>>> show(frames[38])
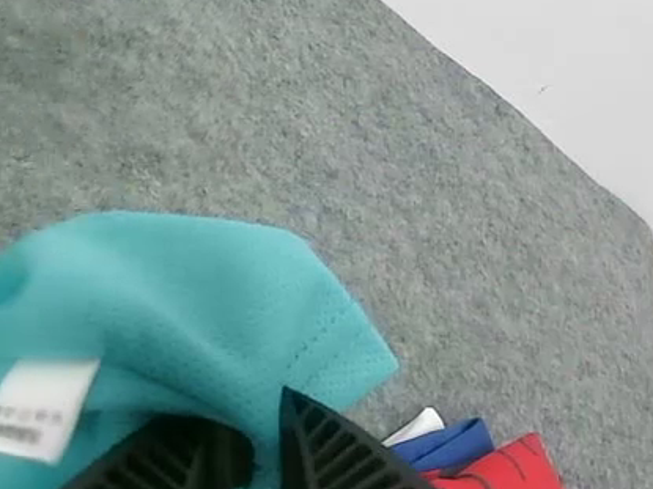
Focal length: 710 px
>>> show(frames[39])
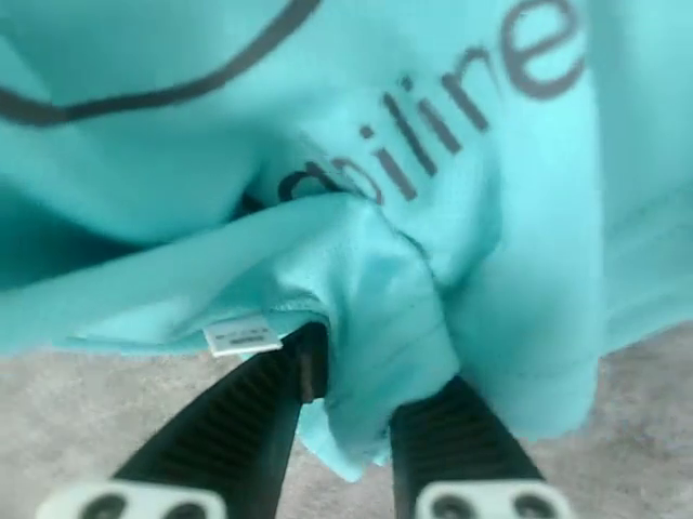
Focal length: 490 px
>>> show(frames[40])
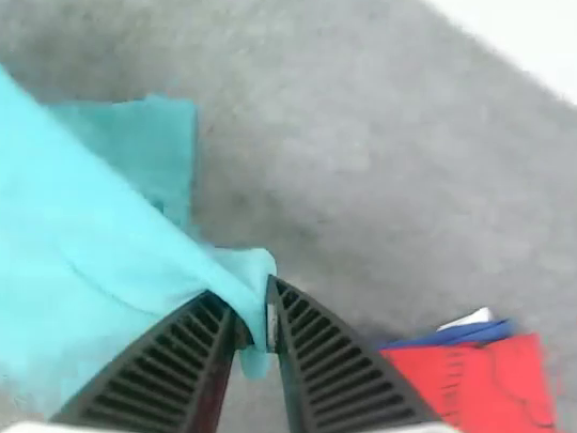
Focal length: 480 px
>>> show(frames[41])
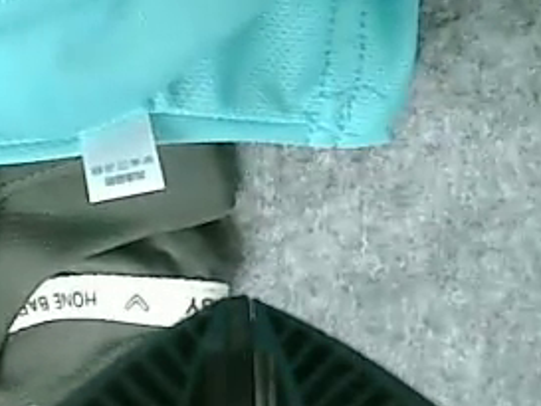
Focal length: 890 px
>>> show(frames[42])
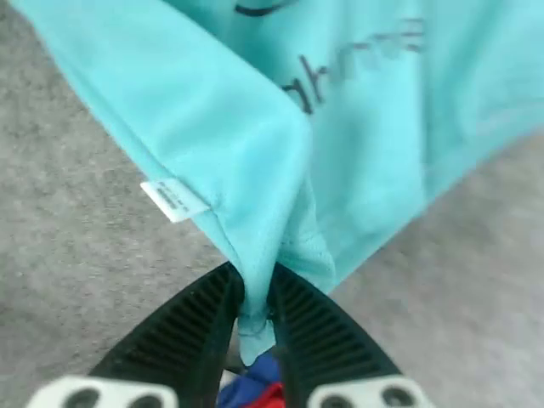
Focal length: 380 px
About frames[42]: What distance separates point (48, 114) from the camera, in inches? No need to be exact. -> 7
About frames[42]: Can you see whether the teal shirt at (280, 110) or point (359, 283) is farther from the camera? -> point (359, 283)
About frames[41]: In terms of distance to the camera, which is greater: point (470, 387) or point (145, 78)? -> point (470, 387)
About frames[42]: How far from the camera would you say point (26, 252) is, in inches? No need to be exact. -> 8
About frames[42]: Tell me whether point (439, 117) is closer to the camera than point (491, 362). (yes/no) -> yes
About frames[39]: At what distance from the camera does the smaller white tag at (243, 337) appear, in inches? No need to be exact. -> 4
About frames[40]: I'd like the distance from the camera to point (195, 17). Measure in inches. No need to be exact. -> 15
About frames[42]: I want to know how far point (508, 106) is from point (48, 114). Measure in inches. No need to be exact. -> 9
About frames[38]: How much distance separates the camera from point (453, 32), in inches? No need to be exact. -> 19
